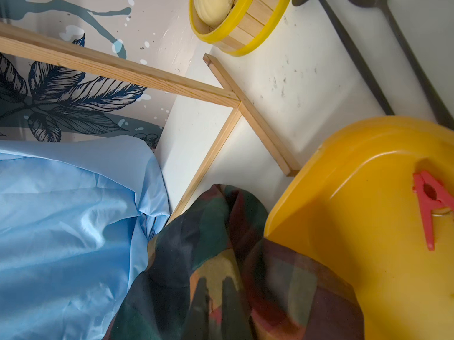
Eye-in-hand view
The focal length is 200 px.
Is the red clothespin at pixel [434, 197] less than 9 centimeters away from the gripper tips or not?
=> No
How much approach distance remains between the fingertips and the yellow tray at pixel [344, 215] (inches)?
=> 4.0 inches
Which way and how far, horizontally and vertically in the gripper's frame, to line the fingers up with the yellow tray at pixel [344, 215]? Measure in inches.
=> 5.2 inches to the right, then 1.4 inches down
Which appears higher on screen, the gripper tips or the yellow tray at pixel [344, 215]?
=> The yellow tray at pixel [344, 215]
